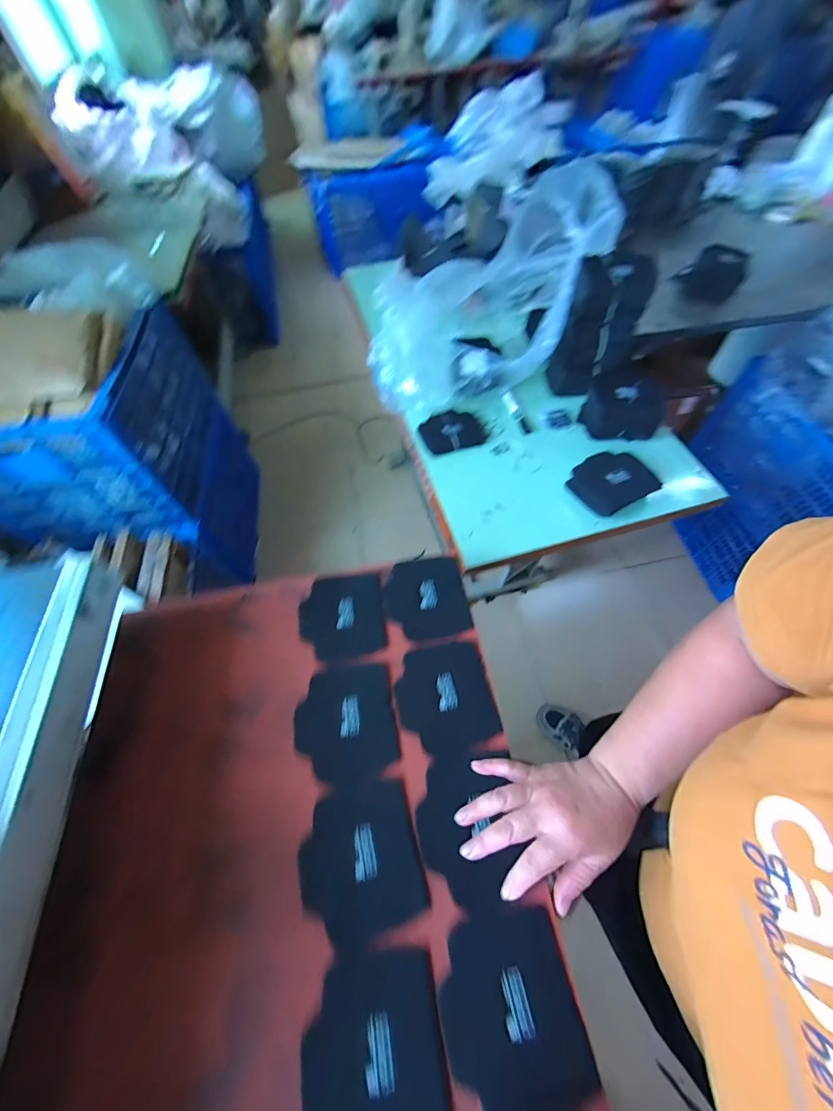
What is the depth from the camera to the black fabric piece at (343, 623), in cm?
52.0
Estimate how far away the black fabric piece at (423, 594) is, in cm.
53.0
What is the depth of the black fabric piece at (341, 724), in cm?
44.9
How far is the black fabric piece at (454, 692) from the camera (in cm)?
45.9
